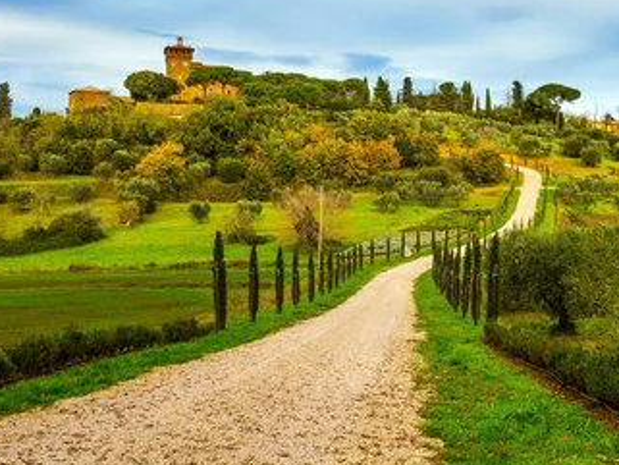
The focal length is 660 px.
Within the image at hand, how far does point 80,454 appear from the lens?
9.35 meters

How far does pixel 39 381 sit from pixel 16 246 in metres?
63.9

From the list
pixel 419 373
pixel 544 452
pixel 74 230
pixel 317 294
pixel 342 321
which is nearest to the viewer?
pixel 544 452

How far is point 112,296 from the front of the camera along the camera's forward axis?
131 feet

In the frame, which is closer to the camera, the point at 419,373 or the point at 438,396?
the point at 438,396

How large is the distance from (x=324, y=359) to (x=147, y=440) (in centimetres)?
843

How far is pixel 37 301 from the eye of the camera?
119 ft

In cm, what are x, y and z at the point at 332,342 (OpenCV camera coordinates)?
(77, 357, 2149)

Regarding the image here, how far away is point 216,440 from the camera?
9.98 metres

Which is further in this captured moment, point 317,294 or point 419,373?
point 317,294

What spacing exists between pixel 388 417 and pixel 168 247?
61.2 metres

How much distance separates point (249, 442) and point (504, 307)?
28385 millimetres

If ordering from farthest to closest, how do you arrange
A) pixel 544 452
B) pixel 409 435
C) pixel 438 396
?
1. pixel 438 396
2. pixel 409 435
3. pixel 544 452

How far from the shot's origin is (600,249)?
16.4 meters

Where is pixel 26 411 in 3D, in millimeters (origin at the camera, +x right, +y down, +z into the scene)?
(-5037, 3203, 12080)

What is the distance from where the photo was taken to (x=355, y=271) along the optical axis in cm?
5854

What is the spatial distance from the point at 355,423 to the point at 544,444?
322 centimetres

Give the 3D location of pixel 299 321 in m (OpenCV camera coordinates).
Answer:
(-0.38, 3.79, 28.34)

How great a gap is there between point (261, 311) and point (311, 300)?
5047 millimetres

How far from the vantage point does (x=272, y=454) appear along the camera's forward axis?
30.4 ft

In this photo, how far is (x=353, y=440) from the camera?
10003 mm

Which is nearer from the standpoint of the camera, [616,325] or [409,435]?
[409,435]

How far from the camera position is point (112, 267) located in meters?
62.5
